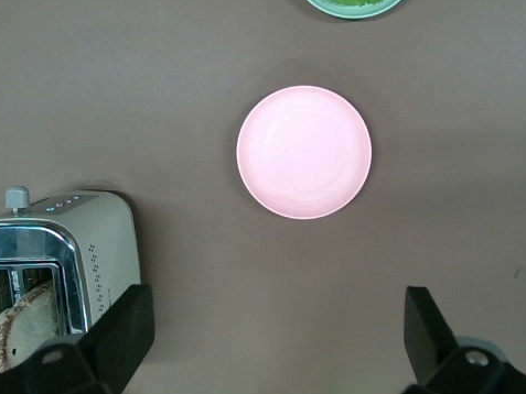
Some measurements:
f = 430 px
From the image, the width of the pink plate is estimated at 20 cm.
